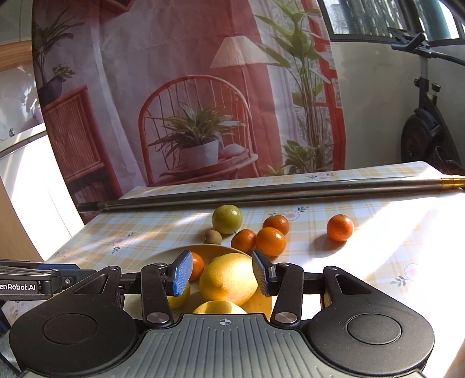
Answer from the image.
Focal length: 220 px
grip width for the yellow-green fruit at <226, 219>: 4.6cm
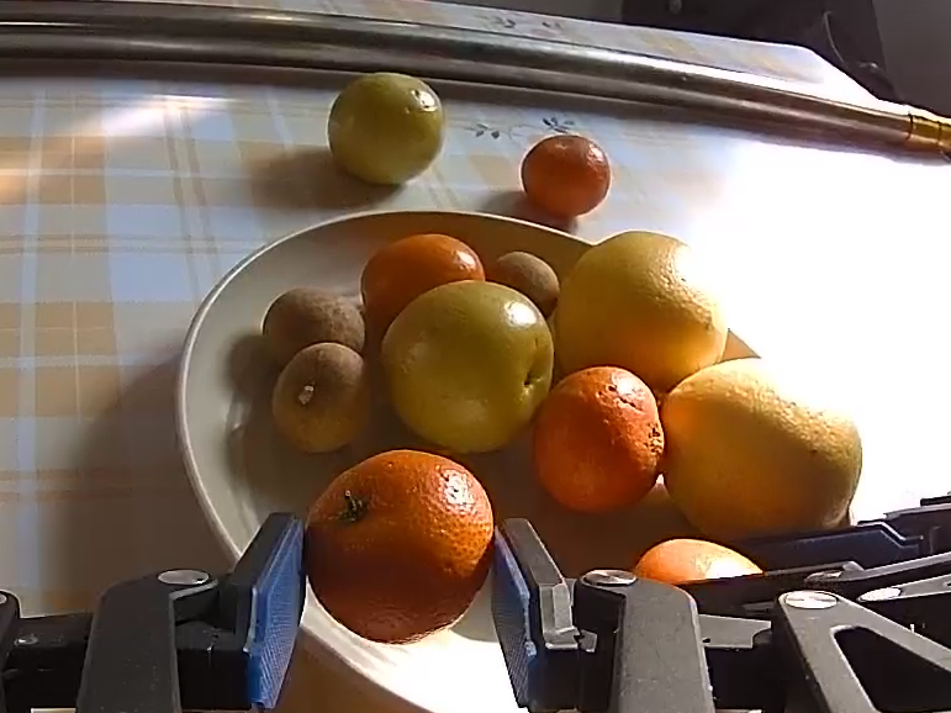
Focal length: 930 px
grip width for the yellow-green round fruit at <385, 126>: 4.5cm
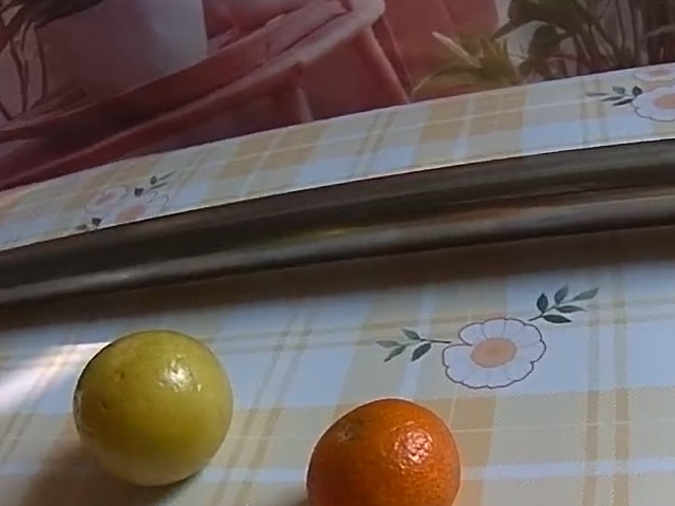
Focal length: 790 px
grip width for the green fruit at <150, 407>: 4.7cm
